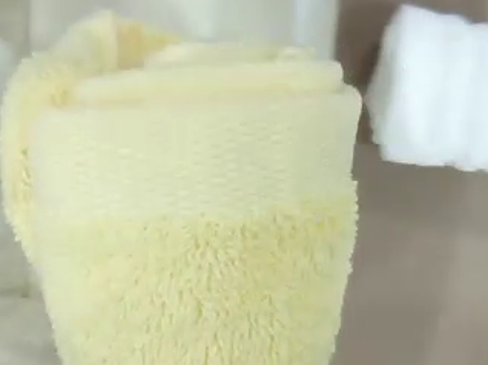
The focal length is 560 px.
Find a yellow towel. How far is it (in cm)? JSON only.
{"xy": [181, 190], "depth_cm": 8.3}
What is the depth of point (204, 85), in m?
0.084
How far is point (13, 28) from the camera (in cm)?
33.7
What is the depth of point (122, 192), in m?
0.084
